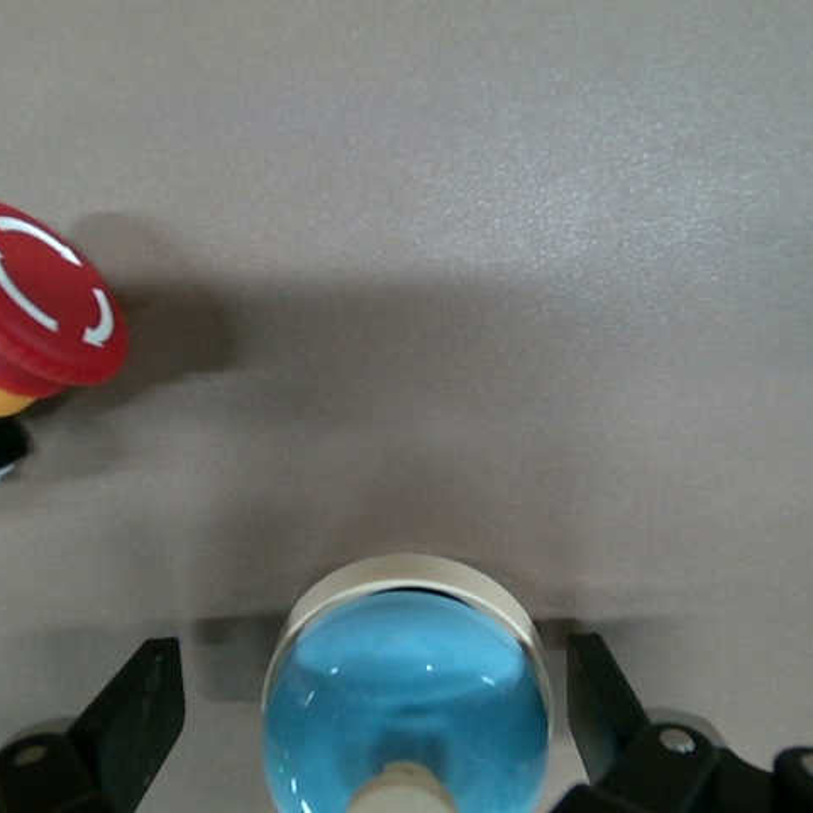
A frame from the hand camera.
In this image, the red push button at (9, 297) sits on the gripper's left.
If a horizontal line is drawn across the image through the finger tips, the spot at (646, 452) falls above it.
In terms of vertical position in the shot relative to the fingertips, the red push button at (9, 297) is further up.
